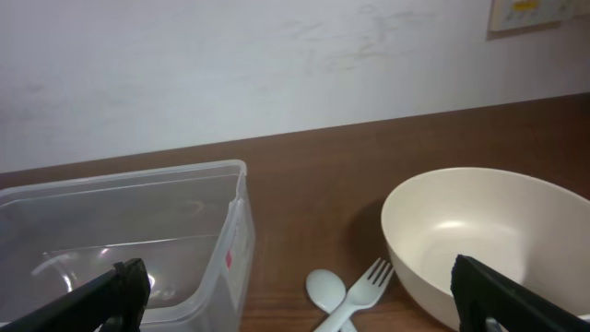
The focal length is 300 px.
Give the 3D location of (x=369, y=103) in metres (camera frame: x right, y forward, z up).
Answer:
(0.158, 0.614, 0.126)

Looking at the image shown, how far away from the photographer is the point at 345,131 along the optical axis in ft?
1.972

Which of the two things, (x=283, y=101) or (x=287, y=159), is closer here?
(x=287, y=159)

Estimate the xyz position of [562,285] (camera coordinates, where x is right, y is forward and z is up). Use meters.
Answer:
(0.227, 0.250, -0.101)

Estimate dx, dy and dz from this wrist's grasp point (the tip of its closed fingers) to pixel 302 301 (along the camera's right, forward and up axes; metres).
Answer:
(0.010, 0.183, -0.092)

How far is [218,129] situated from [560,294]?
585 mm

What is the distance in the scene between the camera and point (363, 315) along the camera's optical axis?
10.07 inches

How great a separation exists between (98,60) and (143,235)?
40.4 cm

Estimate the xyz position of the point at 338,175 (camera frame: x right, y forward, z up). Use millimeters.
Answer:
(71, 458, -16)

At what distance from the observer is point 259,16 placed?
54.0 cm

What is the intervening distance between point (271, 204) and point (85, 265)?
24.4 centimetres

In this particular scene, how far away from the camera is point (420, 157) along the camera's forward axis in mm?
468

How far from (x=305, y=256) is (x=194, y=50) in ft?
1.477

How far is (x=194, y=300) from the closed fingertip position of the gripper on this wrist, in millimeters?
119

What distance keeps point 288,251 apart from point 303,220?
5.2 cm

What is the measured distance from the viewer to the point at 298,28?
0.549m

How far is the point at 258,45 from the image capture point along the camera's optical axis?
0.565 meters

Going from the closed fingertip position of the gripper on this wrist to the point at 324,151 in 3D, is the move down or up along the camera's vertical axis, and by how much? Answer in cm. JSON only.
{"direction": "up", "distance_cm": 5.8}

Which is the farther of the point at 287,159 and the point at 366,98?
the point at 366,98

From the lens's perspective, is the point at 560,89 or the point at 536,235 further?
the point at 560,89

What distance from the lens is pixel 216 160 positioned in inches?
22.73

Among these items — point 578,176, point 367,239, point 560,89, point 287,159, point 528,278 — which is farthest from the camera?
point 560,89

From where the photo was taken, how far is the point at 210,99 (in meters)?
0.616

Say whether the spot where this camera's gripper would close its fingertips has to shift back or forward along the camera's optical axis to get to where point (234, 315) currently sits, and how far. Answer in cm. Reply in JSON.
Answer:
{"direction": "forward", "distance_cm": 15.4}

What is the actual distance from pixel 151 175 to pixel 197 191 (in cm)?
5.5

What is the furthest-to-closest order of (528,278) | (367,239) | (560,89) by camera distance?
(560,89)
(367,239)
(528,278)

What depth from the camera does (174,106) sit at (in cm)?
62.6
